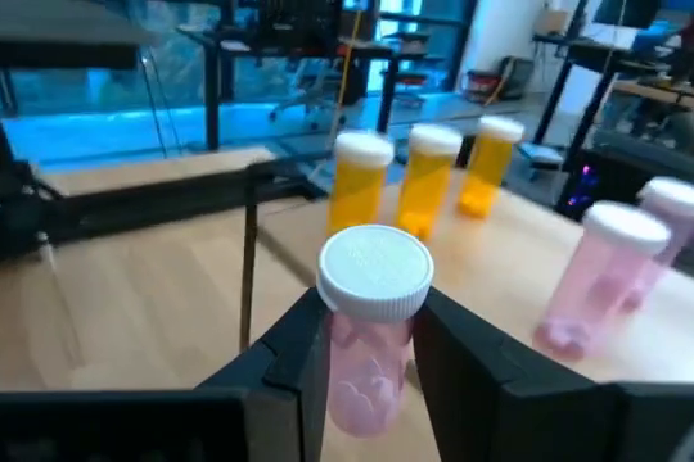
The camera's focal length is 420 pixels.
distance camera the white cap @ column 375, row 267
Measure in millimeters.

89

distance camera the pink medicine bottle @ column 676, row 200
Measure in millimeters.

186

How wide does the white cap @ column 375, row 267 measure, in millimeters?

24

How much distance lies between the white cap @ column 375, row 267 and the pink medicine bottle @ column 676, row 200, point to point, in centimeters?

17.6

